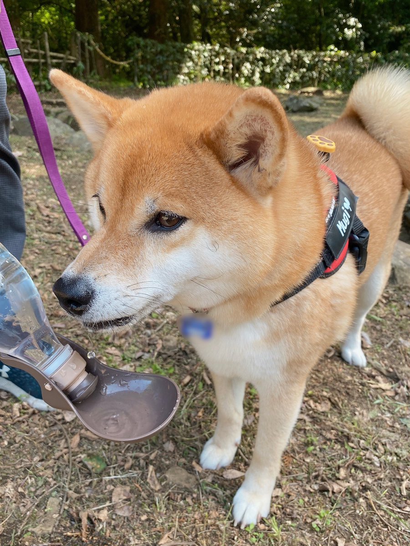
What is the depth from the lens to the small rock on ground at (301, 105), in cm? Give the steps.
Edge pixels: (283, 103), (319, 103)
Physical size across the line of sight ≈ 17.9 cm
Size in pixels = 319 − 283 = 36 px
Focal length ≈ 430 px
Depth = focal length × physical size / size in pixels = 430 × 17.9 / 36 = 213.8 cm
